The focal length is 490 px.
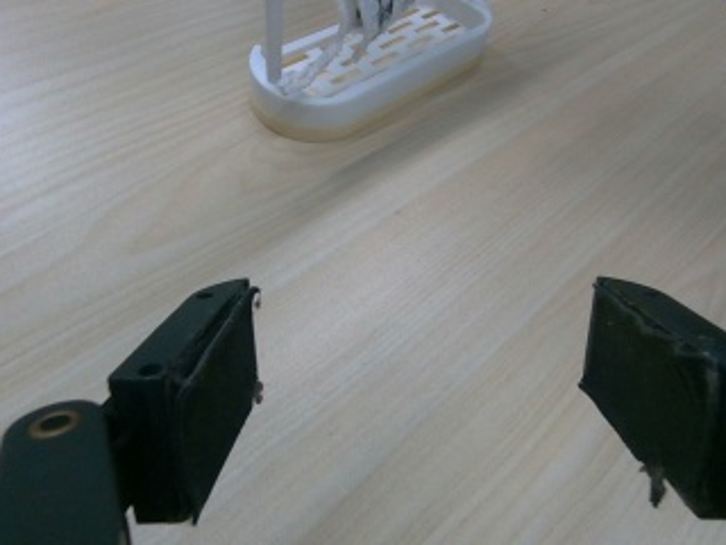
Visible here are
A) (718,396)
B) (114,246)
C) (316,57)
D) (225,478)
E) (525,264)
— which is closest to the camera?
(718,396)

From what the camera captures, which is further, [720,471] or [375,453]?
[375,453]

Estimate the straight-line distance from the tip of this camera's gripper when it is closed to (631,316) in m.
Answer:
0.044

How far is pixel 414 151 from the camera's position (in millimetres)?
265

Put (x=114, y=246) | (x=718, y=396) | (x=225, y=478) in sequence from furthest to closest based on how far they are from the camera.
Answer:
(x=114, y=246) > (x=225, y=478) > (x=718, y=396)

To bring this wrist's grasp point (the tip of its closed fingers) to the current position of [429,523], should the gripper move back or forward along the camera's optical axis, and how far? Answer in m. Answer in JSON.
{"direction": "forward", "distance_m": 0.052}

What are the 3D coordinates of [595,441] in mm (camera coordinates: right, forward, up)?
(91, 187, -66)

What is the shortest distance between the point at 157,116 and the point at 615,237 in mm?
243

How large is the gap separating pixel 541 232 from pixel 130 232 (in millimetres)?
191

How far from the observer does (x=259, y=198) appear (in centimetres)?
23.4

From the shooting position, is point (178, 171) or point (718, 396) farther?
point (178, 171)

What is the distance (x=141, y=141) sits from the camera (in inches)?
9.66

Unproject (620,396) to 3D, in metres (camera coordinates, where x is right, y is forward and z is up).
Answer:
(0.046, 0.085, -0.022)

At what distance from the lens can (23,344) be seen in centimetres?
18.3

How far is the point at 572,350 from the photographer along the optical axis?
0.682 feet

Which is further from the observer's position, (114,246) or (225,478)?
(114,246)

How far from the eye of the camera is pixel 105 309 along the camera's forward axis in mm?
194

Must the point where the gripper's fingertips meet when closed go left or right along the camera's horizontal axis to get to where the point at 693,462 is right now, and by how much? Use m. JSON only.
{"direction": "right", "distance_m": 0.033}

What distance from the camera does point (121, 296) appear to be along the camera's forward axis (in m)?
0.198

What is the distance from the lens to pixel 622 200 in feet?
0.864

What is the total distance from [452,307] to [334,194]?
0.263 feet

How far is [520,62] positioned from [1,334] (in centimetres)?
32.2

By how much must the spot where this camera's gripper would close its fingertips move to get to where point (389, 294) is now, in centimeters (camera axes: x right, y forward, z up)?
(-0.3, 10.0, -0.2)

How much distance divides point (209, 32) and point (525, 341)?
256 mm

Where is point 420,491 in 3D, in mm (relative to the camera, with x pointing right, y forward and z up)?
(20, 170, -76)

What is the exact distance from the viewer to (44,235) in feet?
0.688

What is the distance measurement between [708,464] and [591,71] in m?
0.330
